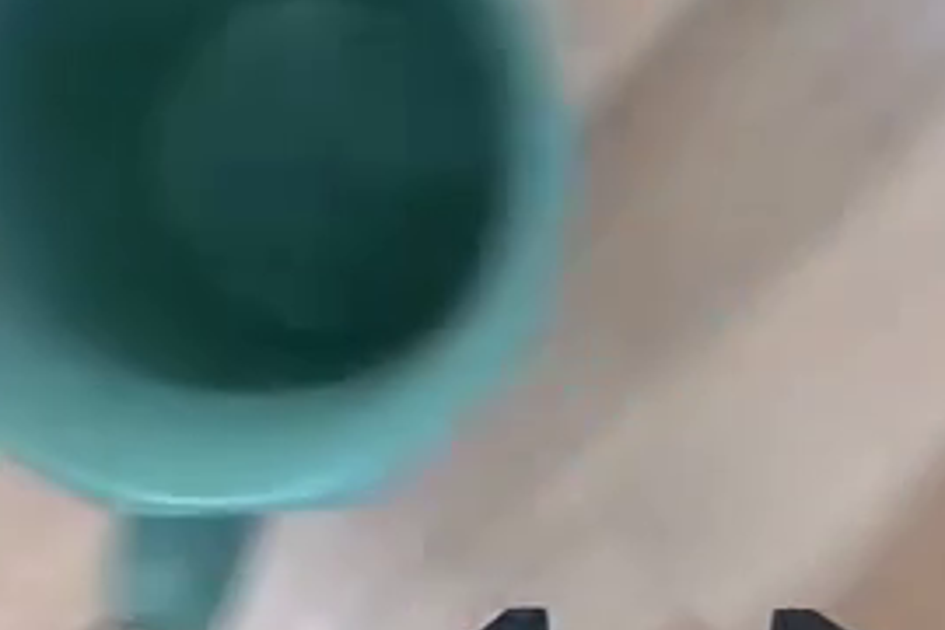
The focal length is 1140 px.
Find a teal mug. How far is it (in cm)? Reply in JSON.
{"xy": [194, 169], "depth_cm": 22.2}
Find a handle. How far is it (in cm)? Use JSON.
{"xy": [180, 554], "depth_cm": 16.1}
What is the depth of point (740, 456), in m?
0.287
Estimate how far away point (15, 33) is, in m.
0.150
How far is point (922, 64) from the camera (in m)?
0.265
